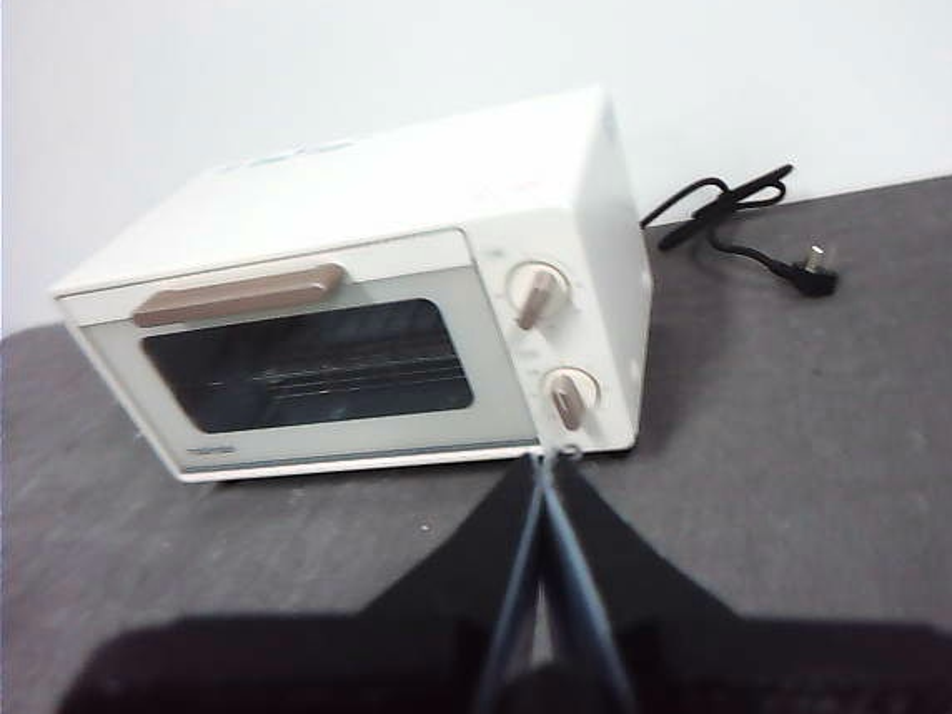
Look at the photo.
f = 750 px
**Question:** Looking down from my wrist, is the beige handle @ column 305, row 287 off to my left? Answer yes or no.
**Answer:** Yes

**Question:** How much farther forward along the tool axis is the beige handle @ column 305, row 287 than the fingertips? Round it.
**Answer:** The fingertips would draw even with the beige handle @ column 305, row 287 after a forward move of 29 cm.

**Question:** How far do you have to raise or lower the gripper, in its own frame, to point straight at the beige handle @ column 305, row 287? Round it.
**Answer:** The TCP, moving up or down in the gripper's own frame to center on the beige handle @ column 305, row 287, needs to go 6 cm down.

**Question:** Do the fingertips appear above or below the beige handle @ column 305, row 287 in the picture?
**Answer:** In the picture, the fingertips are below the beige handle @ column 305, row 287.

